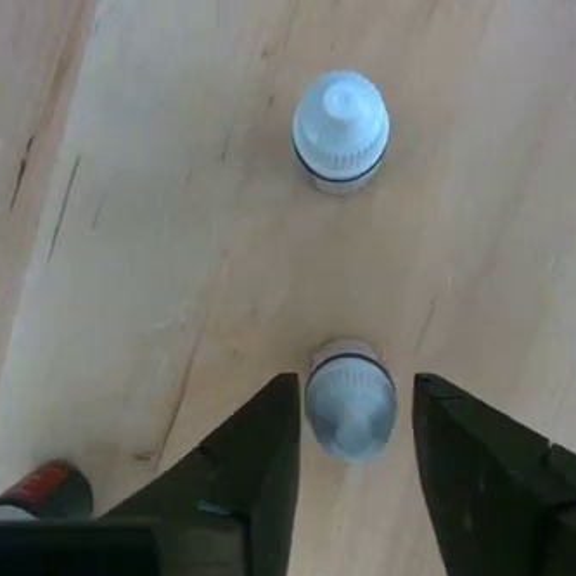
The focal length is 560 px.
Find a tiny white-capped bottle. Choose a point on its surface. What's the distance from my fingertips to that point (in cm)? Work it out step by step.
Where the fingertips would meet: pixel (367, 406), depth ≈ 10.9 cm
Tiny white-capped bottle: pixel (341, 118), depth ≈ 9.2 cm
Ahead = object depth - fingertip depth = 9.2 - 10.9 = -1.7 cm
Right of the fingertips ≈ -0.6 cm
Down from the fingertips ≈ -5.0 cm
Total distance = √(ahead² + right² + down²) = √((-1.7)² + (-0.6)² + (-5.0)²) = 5.3 cm
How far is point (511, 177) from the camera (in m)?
0.132
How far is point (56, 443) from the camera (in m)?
0.140
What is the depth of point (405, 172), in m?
0.132
